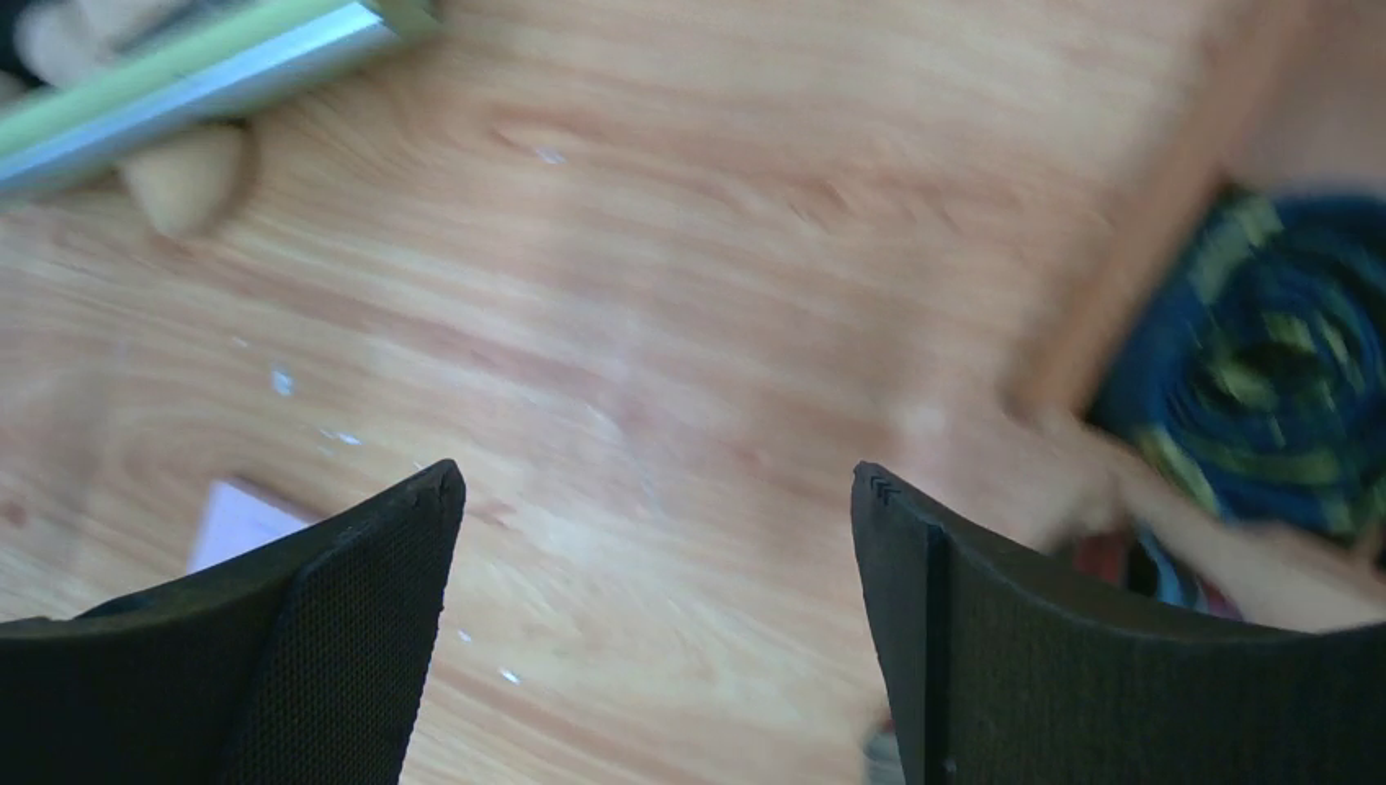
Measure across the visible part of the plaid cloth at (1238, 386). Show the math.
Physical size ≈ 8.7 cm
Endpoints: (1238, 193), (1238, 519)
Apparent size = 519 − 193 = 326 px
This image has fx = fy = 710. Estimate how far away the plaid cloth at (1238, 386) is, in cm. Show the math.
Depth = focal length × physical size ÷ apparent size = 710 × 8.7 ÷ 326 = 18.9 cm
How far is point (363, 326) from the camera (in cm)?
30.6
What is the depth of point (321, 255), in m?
0.309
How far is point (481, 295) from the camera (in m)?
0.294
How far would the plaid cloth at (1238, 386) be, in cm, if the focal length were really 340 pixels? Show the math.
Depth = focal length × physical size ÷ apparent size = 340 × 8.7 ÷ 326 = 9.1 cm
